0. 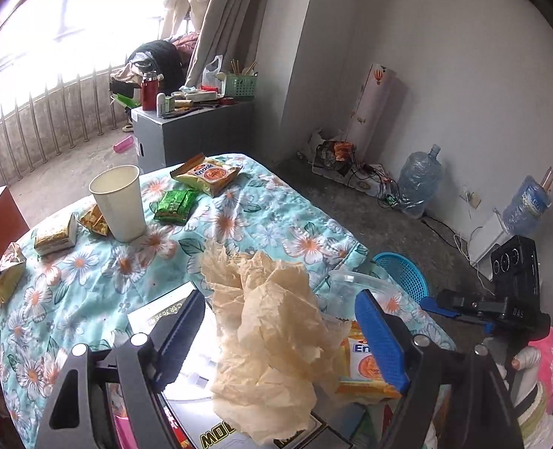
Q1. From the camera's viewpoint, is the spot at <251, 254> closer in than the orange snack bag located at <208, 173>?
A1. yes

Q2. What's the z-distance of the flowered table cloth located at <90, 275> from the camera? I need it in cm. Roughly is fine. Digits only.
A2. 21

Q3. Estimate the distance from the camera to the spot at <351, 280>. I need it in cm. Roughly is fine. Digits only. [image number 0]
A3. 29

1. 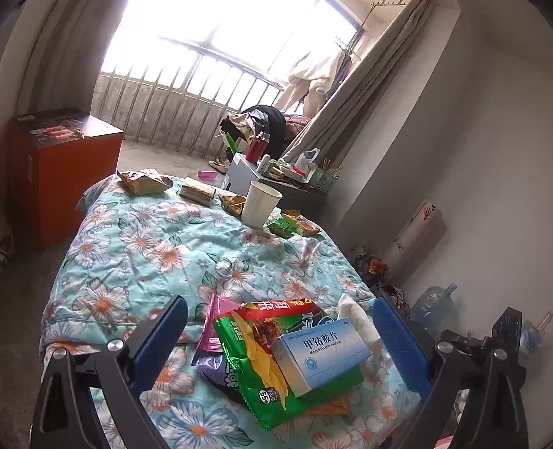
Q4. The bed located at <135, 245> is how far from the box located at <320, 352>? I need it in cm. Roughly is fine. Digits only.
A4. 28

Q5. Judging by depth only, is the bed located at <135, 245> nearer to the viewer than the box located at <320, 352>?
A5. no

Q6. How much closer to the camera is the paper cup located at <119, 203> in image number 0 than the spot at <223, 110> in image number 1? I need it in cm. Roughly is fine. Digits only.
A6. 185

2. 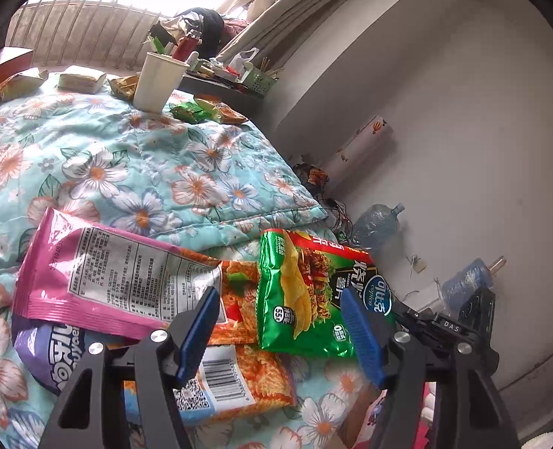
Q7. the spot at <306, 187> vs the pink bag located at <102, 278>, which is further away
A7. spot at <306, 187>

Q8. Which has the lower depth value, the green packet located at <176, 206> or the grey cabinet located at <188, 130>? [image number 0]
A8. green packet

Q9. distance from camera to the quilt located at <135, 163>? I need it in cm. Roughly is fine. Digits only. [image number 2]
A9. 20

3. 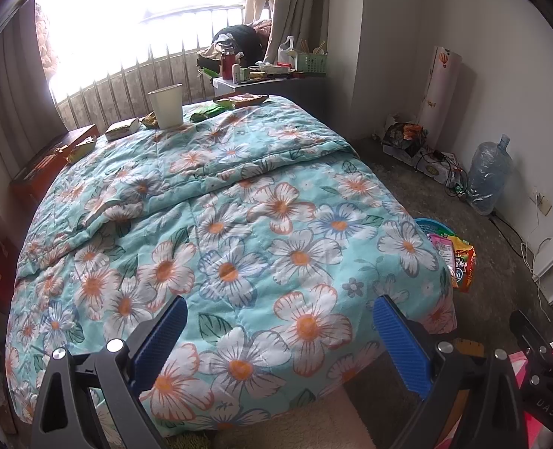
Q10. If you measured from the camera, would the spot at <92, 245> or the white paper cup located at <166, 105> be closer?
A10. spot at <92, 245>

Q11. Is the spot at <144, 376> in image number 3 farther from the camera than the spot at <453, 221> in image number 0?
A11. no

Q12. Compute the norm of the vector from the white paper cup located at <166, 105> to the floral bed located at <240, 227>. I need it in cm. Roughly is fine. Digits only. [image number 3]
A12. 32

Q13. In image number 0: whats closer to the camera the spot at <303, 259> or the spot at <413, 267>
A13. spot at <303, 259>

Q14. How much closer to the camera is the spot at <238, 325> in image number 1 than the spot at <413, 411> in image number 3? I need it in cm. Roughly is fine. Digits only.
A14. 18

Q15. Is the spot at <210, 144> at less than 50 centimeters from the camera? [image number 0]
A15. no

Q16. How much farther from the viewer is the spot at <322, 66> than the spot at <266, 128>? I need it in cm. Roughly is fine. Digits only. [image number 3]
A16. 73

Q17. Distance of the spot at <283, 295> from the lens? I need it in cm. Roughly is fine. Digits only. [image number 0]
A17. 12

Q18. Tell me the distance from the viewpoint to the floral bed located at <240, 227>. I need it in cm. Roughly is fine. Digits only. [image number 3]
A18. 24

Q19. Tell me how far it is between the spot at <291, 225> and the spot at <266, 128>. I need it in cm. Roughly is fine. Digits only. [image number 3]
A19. 21

